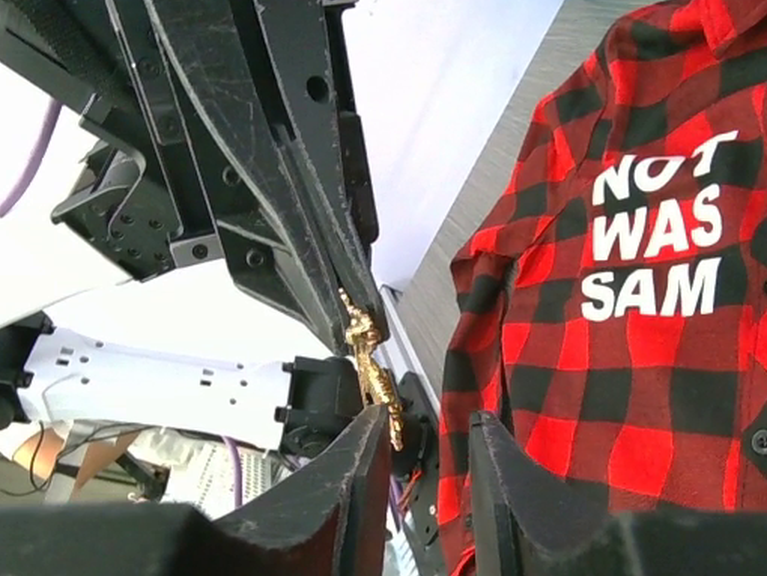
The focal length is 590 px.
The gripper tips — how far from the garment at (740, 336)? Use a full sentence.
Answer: From the end effector fingertips to the garment at (740, 336) it is 9.4 inches.
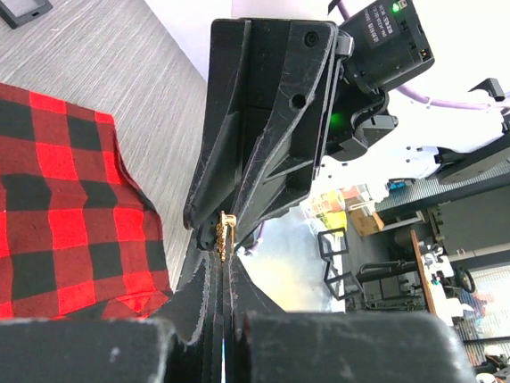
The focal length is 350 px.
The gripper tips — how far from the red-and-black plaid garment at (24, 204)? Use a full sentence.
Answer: From the end effector fingertips to the red-and-black plaid garment at (24, 204) it is 9.8 inches.
